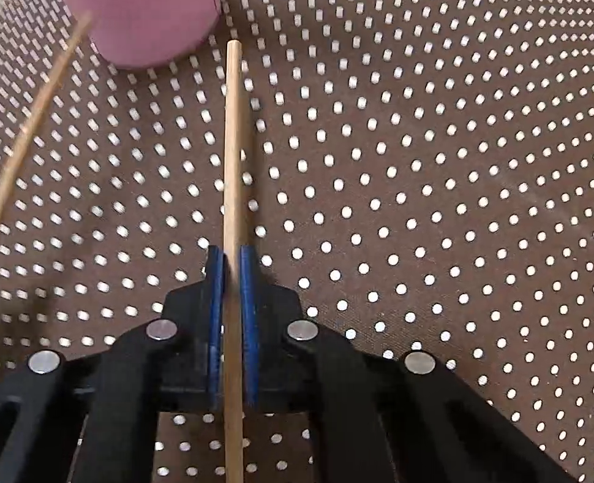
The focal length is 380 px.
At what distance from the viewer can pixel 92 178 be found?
15.5 cm

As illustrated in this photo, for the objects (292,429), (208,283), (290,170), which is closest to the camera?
(208,283)

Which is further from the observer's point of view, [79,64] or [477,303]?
[79,64]

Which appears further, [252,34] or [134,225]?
[252,34]

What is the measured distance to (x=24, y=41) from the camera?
17.8cm

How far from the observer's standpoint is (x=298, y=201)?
151mm

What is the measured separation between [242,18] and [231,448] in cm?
19.8

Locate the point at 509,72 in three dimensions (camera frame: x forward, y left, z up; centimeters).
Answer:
(16.2, -11.6, 8.0)

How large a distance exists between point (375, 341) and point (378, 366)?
0.057 meters

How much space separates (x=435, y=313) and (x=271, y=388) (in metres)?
0.087

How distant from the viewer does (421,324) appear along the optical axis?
139mm

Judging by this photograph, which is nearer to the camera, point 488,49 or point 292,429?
point 292,429

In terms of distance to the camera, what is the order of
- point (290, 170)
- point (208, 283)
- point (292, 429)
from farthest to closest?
point (290, 170) > point (292, 429) > point (208, 283)

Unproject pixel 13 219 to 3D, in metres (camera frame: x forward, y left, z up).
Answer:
(0.151, 0.139, 0.005)

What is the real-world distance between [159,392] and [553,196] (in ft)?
0.570

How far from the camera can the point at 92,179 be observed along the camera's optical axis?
0.154 metres

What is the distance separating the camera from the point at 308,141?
0.156m

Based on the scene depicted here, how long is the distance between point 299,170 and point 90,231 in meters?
0.095

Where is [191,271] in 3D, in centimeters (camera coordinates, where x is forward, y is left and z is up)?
(14.5, 4.1, -1.3)

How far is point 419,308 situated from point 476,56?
0.130 metres

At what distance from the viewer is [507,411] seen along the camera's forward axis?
0.424ft

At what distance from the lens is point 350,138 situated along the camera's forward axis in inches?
6.15

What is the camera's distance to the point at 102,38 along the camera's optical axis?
0.149m
